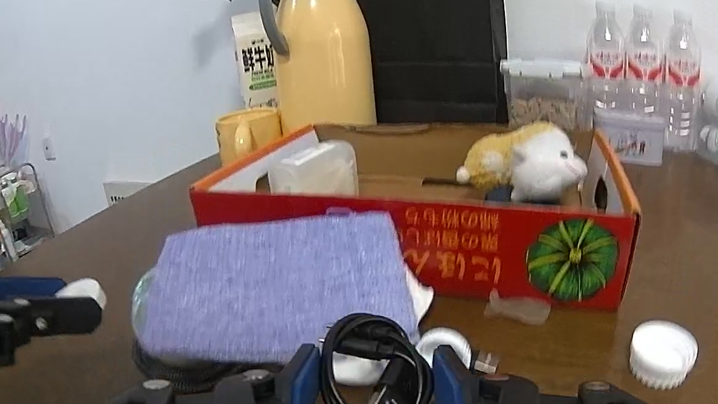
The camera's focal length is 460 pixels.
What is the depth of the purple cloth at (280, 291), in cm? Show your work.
True size ≈ 14.1 cm
Endpoints: (146, 303), (406, 280)
Size in the image = √((406 - 146)² + (303 - 280)²) = 261 px
Distance from the camera = focal length · true size / size in the image = 460 · 14.1 / 261 = 24.9 cm
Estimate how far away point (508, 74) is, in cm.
59.0
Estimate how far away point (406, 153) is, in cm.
51.1
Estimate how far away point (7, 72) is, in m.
1.354
